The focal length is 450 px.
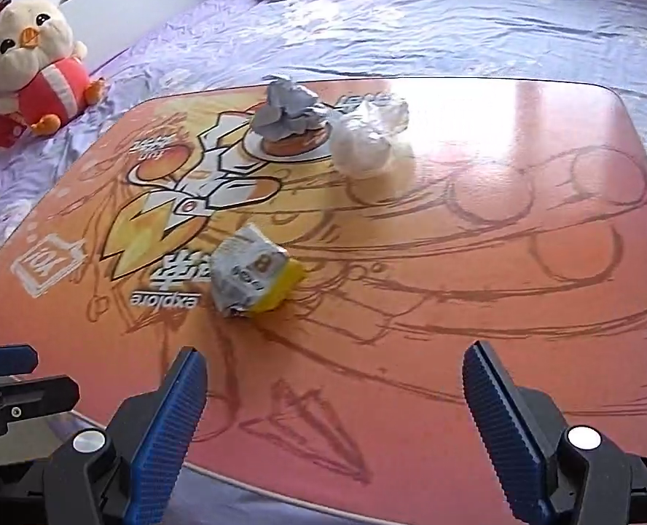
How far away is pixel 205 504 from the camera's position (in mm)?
407

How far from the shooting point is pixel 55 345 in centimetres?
27.0

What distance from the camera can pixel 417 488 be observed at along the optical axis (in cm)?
17.0

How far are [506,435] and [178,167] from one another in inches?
14.48

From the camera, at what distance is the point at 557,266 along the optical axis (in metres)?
0.227

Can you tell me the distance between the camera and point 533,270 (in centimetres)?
22.9

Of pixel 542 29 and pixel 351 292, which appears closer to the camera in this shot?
pixel 351 292

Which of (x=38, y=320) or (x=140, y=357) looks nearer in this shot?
(x=140, y=357)

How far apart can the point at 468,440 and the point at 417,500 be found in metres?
0.035

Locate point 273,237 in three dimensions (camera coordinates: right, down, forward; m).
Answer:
(-0.033, -0.016, 0.293)

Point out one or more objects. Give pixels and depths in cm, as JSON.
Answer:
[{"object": "glossy orange printed tabletop", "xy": [595, 282], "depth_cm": 21.3}]

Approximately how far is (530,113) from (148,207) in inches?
12.97

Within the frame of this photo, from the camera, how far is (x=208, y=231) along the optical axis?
1.027 feet

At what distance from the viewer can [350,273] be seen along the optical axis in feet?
0.847

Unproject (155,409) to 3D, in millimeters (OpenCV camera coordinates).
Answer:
(-38, 33, 92)

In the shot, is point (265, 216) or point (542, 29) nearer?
point (265, 216)

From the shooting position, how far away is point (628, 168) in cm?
26.3

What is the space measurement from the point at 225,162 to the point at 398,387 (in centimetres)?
25.3
